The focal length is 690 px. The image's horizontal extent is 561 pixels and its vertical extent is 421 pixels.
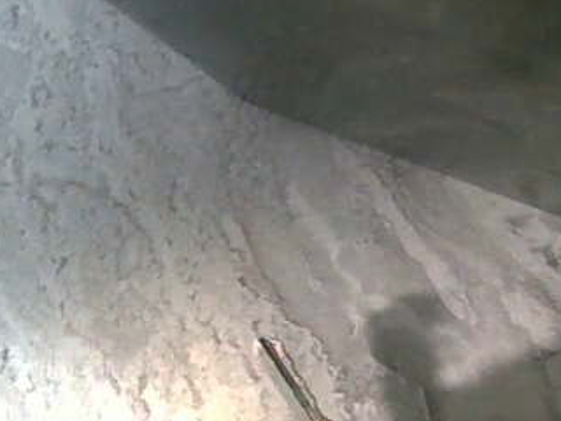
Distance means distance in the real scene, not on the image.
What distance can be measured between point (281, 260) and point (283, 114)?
22 mm

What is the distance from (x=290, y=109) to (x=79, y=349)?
0.173ft

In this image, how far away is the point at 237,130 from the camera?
0.363 ft

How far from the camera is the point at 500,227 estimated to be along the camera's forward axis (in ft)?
0.313

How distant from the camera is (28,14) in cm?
12.7

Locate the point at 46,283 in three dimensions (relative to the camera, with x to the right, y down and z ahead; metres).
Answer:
(-0.039, 0.012, 0.119)

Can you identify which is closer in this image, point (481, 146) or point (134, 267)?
point (481, 146)

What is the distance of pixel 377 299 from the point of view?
100mm

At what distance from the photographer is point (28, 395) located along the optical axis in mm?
117

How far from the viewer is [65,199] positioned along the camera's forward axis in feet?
0.392

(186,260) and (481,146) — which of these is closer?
(481,146)

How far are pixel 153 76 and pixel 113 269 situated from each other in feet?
0.107

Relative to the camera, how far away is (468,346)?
95mm

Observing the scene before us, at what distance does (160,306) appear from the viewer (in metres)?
0.111

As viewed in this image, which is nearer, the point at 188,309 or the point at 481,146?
the point at 481,146

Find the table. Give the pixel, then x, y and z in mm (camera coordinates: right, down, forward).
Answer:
(25,281), at (-43, 12, 120)

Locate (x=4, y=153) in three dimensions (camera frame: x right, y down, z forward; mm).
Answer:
(-48, -10, 125)

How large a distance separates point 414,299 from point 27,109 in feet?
0.246
